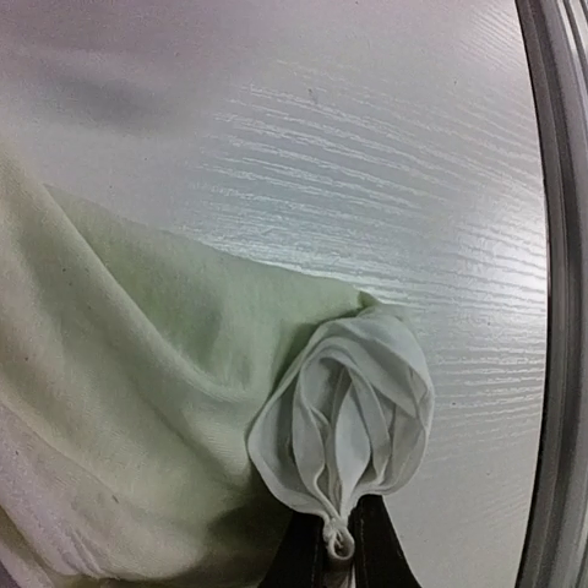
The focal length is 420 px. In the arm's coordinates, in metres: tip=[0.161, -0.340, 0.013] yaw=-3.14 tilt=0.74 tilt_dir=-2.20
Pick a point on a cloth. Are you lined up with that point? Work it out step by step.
Cloth: at (341, 431)
Going straight down, the gripper lands at: (320, 491)
Error right in the image: about -0.004 m
Error up in the image: about 0.020 m
Image right, in the arm's axes = (cos(yaw), sin(yaw)) = (cos(-3.14), sin(-3.14)) = (-1.000, -0.002)
Image up, in the arm's axes = (-sin(yaw), cos(yaw)) = (0.002, -1.000)
Move = error right * image right + error up * image up = -0.004 * (-1.000, -0.002) + 0.020 * (0.002, -1.000) = (0.004, -0.020) m
Target = tip + move = (0.161, -0.340) + (0.004, -0.020) = (0.165, -0.360) m
Length of the move = sqrt(0.004^2 + (-0.020)^2) = 0.02040 m
Lined up (within 0.02 m)? 0.02040 >= 0.02, so no
